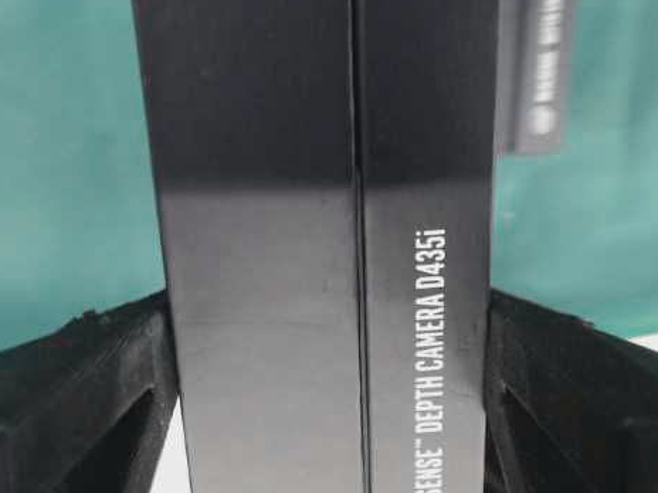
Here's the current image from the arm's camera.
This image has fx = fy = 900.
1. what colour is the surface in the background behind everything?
it's a teal green.
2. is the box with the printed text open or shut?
it looks shut
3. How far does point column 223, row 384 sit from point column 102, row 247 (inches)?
approximately 13 in
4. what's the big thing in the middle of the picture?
a depth camera box
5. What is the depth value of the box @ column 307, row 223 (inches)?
approximately 6 in
